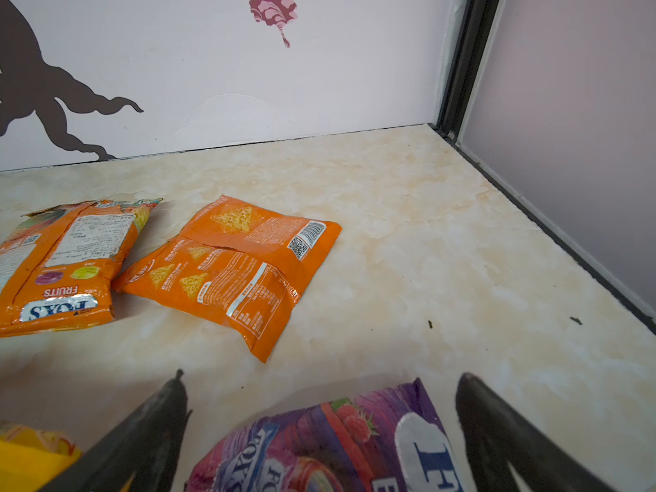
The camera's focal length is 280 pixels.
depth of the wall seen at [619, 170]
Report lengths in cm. 24.5 cm.
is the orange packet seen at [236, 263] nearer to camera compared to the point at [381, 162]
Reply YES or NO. YES.
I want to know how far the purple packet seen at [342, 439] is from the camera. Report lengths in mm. 133 mm.
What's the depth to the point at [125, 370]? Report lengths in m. 0.185 m.
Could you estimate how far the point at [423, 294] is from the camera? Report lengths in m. 0.222 m.
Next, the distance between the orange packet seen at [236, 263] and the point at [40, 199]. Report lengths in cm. 30.1 cm.
